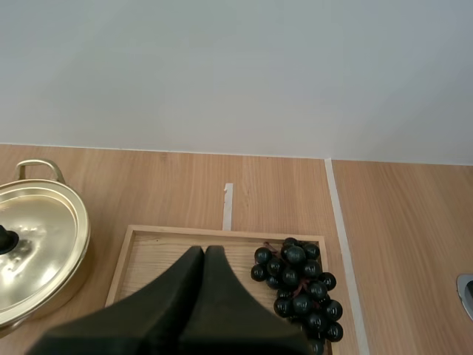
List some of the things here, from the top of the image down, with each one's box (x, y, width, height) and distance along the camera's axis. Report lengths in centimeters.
gold metal pot: [0, 159, 92, 179], 30.2 cm
wooden tray: [106, 226, 223, 87], 37.4 cm
black grape bunch: [251, 237, 92, 118], 31.4 cm

